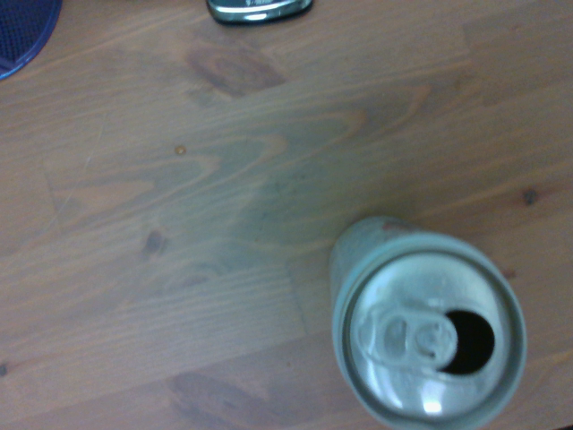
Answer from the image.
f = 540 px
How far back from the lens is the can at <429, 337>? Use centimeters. Looking through the camera, the can at <429, 337> is about 18.2 centimeters away.
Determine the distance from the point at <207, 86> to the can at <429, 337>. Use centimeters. The vector from the point at <207, 86> to the can at <429, 337> has a length of 18.8 centimeters.
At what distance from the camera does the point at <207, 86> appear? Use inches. In this image, the depth of the point at <207, 86> is roughly 11.9 inches.
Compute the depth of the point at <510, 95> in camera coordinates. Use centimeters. In this image, the depth of the point at <510, 95> is roughly 29.4 centimeters.
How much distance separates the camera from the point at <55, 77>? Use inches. From the lens, the point at <55, 77> is about 12.1 inches away.
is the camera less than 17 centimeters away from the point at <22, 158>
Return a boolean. False
